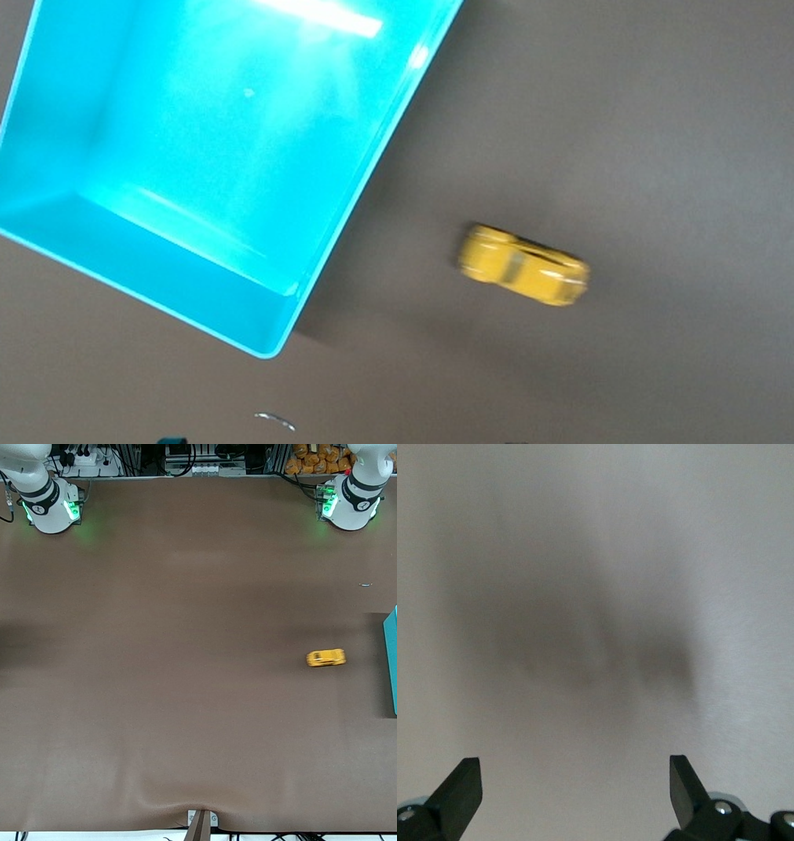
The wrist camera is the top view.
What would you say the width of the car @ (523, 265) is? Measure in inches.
Looks like 1.9in.
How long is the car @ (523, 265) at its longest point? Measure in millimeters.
That's around 112mm.
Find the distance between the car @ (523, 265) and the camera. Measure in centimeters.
44.8cm from the camera.
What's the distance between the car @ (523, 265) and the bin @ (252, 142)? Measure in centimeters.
Straight line: 25.3cm.
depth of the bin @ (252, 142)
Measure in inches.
That's 18.0in.
